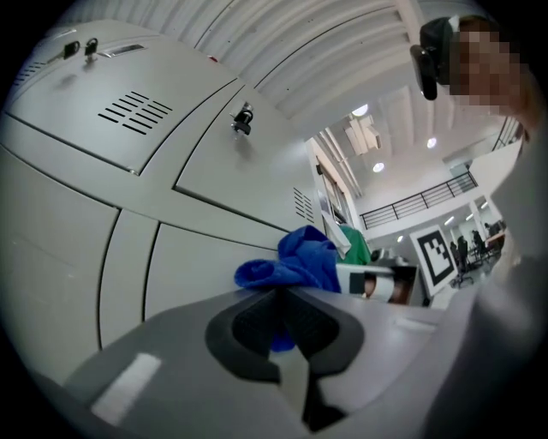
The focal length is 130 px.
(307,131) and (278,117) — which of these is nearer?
(278,117)

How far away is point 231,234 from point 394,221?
6679 millimetres

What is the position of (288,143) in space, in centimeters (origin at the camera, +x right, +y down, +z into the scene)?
(3.3, -20.2, 31.4)

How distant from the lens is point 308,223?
0.247 meters

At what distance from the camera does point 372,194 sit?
5.170 metres

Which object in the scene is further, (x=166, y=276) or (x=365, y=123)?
(x=365, y=123)

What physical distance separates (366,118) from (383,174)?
2.801 m

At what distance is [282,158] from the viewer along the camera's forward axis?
25.7cm

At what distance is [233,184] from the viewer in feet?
0.462

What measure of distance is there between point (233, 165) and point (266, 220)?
0.269ft

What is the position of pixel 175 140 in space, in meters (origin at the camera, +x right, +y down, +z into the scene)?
(-0.102, -0.081, 0.099)

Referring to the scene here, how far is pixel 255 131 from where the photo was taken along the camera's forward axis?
214mm

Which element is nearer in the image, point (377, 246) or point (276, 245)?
point (276, 245)

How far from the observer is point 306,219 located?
0.808 feet

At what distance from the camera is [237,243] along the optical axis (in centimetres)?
12.4

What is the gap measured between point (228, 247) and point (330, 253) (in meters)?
0.093

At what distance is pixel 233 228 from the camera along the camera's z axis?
12.5cm
